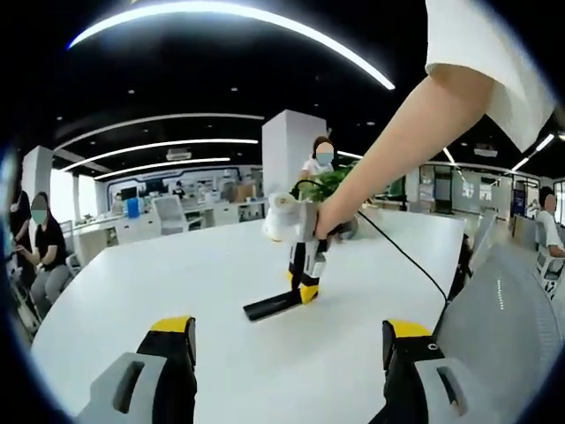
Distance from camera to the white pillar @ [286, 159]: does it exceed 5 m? nope
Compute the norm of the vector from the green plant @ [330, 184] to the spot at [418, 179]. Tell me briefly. Around 4.8 m.
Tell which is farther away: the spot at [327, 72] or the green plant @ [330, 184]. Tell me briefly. It's the spot at [327, 72].
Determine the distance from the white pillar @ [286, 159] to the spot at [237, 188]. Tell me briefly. Somewhere around 1.0 m.
